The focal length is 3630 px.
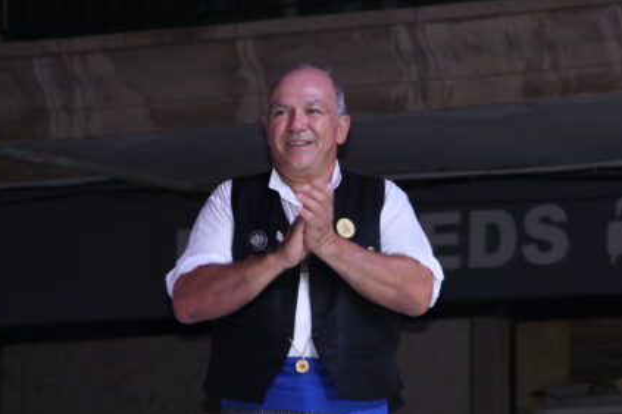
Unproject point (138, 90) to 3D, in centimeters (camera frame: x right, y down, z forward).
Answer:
(-87, -59, 1834)

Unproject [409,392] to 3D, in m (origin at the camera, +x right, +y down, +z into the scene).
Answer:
(0.53, 1.01, 19.68)

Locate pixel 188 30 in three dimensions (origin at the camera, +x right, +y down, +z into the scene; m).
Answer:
(-0.60, -0.87, 17.89)

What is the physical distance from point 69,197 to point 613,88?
4968 mm

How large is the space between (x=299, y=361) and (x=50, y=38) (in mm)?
10191

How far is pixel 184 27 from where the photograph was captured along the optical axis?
19022 mm

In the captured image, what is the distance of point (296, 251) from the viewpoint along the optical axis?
28.9ft

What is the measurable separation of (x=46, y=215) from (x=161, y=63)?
2925 millimetres

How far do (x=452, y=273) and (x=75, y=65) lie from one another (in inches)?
94.5

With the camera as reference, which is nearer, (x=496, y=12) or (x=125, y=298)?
(x=496, y=12)

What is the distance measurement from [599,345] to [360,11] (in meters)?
2.71

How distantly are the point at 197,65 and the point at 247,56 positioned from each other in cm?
38

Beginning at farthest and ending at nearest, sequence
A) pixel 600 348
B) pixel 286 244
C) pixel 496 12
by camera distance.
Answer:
pixel 600 348 → pixel 496 12 → pixel 286 244

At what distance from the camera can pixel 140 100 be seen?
18.4 metres

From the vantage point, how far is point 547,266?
19.0 m

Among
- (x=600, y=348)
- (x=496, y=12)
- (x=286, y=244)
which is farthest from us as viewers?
(x=600, y=348)

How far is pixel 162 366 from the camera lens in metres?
20.8

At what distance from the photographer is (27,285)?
21.0 meters

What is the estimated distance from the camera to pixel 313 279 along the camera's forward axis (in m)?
9.21

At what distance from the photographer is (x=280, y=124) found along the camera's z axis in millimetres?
9247

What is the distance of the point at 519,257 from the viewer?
62.7 feet

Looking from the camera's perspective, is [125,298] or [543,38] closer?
[543,38]

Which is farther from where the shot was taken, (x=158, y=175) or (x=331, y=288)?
(x=158, y=175)
